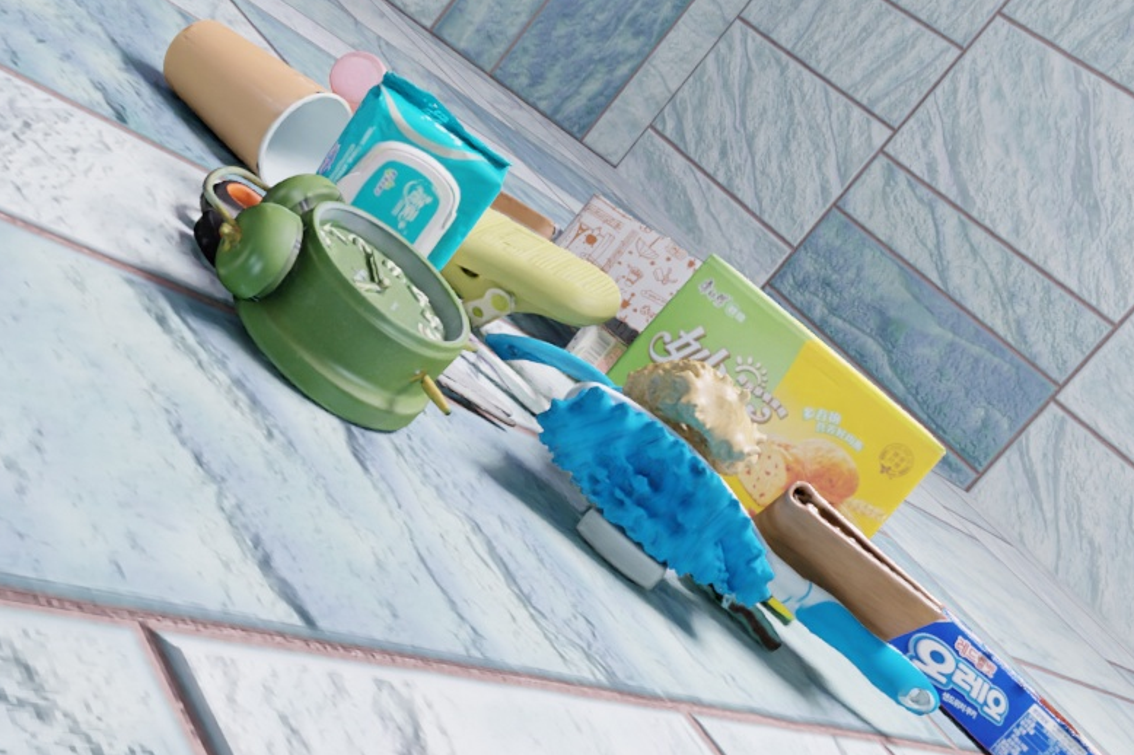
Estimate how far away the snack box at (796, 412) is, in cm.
92.0
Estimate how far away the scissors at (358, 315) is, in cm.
75.3
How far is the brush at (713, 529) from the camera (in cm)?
77.4
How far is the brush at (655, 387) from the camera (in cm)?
85.6
